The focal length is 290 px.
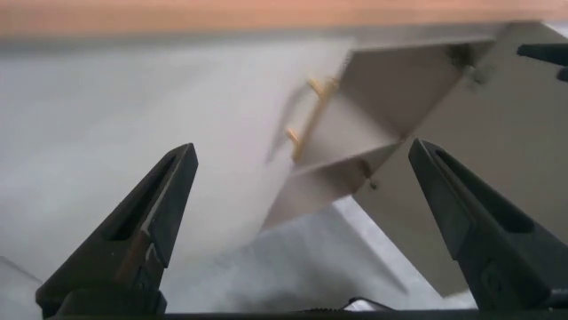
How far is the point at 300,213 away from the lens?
2.830 ft

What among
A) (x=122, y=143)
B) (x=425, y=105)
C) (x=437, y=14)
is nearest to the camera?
(x=122, y=143)

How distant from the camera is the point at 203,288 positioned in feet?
2.57

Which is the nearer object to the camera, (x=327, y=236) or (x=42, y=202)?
(x=42, y=202)

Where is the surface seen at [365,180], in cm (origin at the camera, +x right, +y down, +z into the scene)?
(24.7, 5.5, 89.4)

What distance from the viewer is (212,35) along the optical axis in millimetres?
200

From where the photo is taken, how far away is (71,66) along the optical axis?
0.17 meters

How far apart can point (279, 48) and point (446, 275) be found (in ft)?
2.70

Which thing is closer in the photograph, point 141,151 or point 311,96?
point 141,151

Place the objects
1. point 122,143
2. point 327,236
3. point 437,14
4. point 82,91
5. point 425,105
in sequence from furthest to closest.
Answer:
point 327,236, point 425,105, point 437,14, point 122,143, point 82,91

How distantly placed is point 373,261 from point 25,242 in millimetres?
925

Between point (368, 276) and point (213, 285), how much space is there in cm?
49.5

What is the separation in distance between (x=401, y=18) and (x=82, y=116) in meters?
0.29

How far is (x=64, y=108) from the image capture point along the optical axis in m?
0.19

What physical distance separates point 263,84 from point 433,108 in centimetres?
53.8

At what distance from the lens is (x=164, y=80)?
0.693 ft

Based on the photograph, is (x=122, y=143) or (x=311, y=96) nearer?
(x=122, y=143)

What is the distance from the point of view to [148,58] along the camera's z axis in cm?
19.0

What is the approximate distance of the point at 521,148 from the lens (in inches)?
22.01

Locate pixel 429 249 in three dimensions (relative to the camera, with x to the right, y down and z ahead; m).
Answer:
(0.403, 0.241, 0.807)

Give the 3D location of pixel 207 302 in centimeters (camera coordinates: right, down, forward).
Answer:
(-20.7, 37.2, 76.8)

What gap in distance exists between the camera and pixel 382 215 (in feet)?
2.93

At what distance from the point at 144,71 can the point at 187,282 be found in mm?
721
